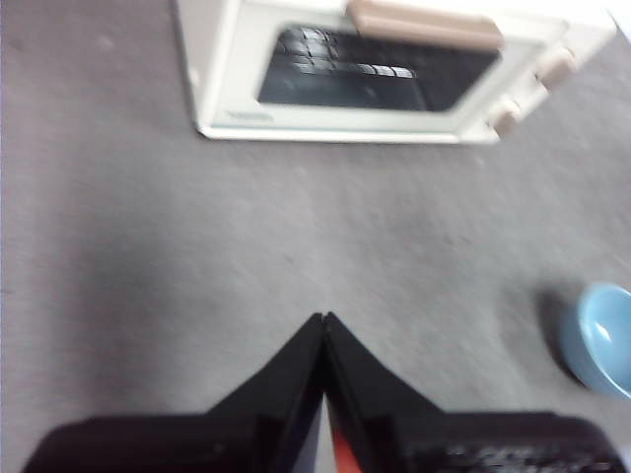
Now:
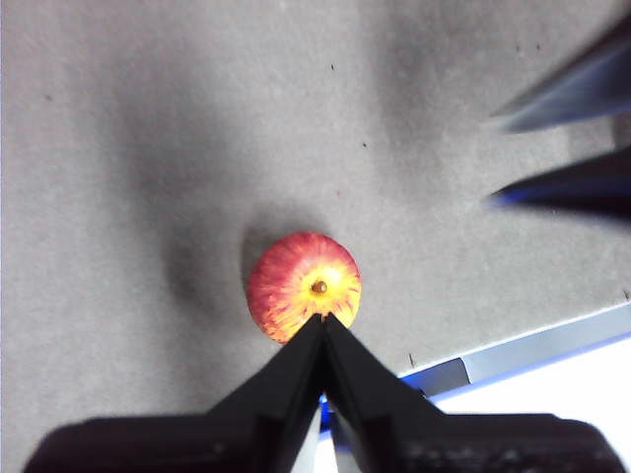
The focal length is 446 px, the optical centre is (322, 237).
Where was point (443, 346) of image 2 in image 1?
out of view
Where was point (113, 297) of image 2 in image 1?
out of view
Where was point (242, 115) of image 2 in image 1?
[201, 306]
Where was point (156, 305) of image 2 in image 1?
out of view
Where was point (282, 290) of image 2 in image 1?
out of view
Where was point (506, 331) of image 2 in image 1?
out of view
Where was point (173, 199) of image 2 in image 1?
[122, 395]
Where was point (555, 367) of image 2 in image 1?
out of view
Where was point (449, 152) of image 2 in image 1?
[395, 338]
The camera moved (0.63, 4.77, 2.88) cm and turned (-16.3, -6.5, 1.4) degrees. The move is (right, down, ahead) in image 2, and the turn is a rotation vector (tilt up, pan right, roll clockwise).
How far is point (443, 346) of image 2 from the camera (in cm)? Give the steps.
Same point in image 1: out of view, so can't triangulate
Estimated depth ~ 35.9 cm
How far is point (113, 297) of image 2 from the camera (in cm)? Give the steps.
Same point in image 1: out of view, so can't triangulate
Estimated depth ~ 30.9 cm
